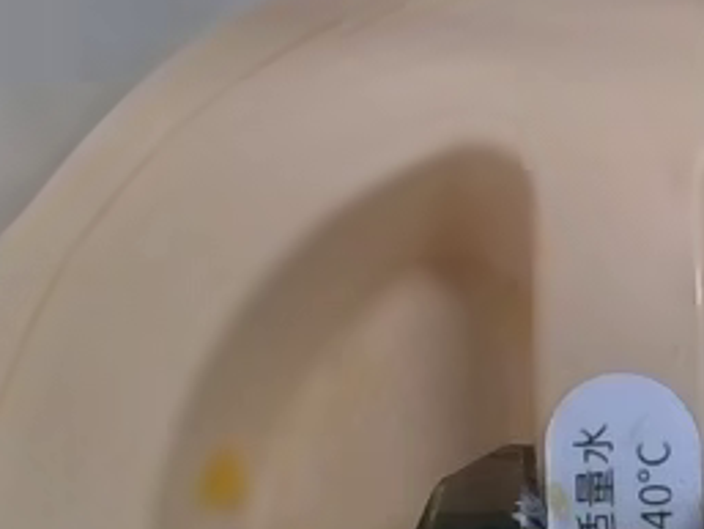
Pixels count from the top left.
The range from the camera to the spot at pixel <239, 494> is 0.11m.
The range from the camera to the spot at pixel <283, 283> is 0.11m.
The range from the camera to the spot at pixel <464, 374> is 0.11m.
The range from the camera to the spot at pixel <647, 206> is 0.10m.
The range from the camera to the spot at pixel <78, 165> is 0.12m.
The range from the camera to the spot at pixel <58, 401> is 0.10m.
